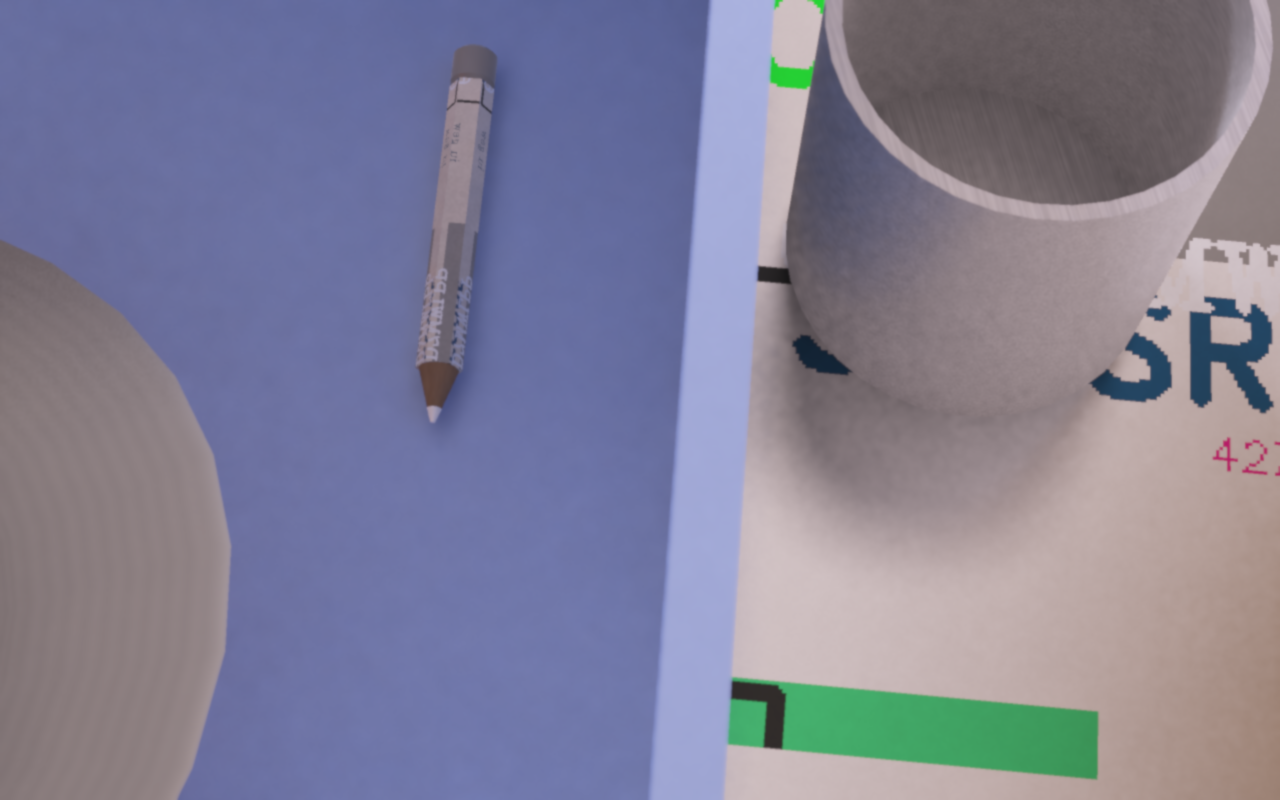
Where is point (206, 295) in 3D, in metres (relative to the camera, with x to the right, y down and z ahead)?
(-0.093, -0.022, 0.462)

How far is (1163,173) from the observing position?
45.1 centimetres

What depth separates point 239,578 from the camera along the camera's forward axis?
439 millimetres

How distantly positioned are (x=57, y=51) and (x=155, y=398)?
17.1 centimetres

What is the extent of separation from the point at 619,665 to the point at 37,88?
0.185 meters

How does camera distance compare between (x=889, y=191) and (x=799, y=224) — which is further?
(x=799, y=224)

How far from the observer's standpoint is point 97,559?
1.052ft

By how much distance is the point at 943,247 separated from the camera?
392mm

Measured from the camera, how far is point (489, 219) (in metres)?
0.470

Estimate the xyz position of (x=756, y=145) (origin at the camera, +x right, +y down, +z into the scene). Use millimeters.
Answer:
(16, -34, 289)

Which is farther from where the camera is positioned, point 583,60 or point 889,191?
point 583,60

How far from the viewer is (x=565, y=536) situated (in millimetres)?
443

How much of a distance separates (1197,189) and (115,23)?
0.246 m

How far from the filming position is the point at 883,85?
471mm

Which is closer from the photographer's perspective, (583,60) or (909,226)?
(909,226)

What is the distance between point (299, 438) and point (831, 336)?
0.373ft

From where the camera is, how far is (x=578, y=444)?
0.451 m
